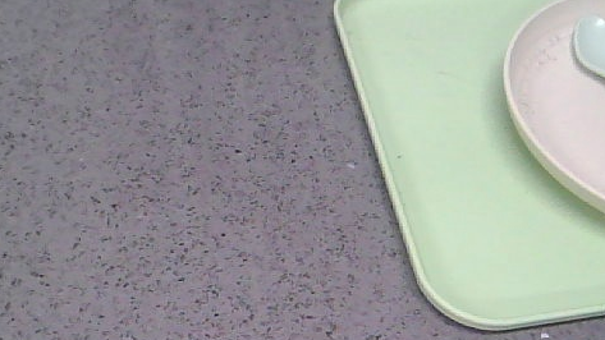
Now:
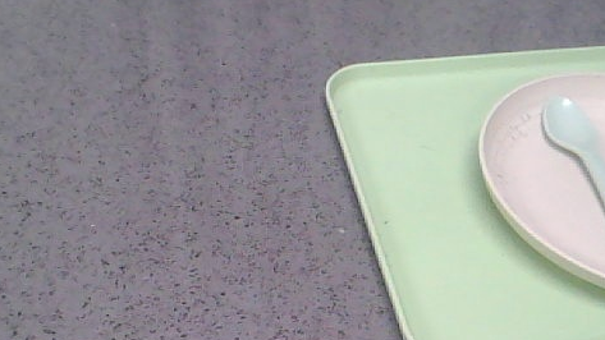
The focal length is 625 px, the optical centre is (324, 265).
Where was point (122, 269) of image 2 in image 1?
[114, 207]
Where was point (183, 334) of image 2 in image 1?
[181, 278]
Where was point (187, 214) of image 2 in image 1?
[183, 147]
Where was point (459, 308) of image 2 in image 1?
[479, 250]
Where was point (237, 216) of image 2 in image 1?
[237, 150]
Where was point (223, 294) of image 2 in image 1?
[223, 235]
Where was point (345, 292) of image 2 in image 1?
[355, 232]
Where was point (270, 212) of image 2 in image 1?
[273, 146]
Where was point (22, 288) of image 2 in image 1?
[7, 227]
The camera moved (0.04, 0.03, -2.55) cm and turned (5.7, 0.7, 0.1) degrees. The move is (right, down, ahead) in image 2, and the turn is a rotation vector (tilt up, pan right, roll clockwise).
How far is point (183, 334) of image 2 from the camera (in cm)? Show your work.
Match in image 1: (181, 278)
Lens distortion: small
With the camera's turn undone = (181, 278) rotated by (-5.7, -0.7, -0.1) degrees = (172, 341)
Parallax in x = 172 - 183 = -11 px
Pixels from centre = 172 - 324 = -152 px
Depth = (focal length * move right - pixels from centre * move ahead) / parallax = (625 * 0.04 - (-152) * (-2.55)) / (-11) = (25 - 387.6) / (-11) = -362.6 / (-11) = 33.0 cm
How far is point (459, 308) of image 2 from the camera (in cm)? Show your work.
Match in image 1: (479, 250)
Lens distortion: small
With the camera's turn undone = (479, 250) rotated by (-5.7, -0.7, -0.1) degrees = (471, 312)
Parallax in x = 471 - 459 = 12 px
Pixels from centre = 471 - 324 = 147 px
Depth = (focal length * move right - pixels from centre * move ahead) / parallax = (625 * 0.04 - 147 * (-2.55)) / 12 = (25 - (-374.85)) / 12 = 399.85 / 12 = 33.3 cm
